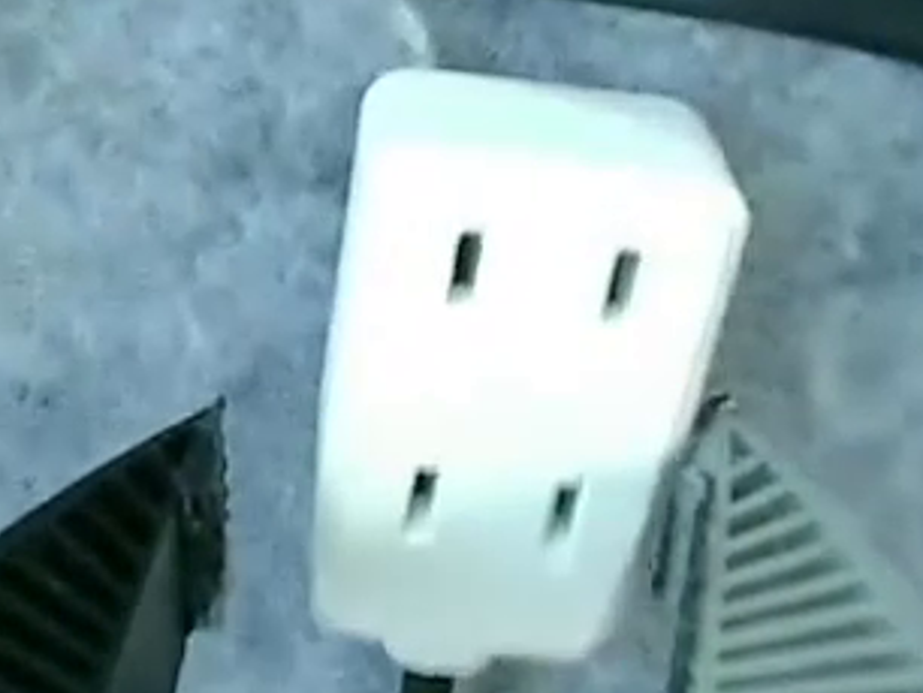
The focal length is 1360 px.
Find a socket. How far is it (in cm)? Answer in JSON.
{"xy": [517, 341], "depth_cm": 10.9}
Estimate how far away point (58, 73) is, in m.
0.121
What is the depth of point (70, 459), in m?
0.138
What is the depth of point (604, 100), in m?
0.111
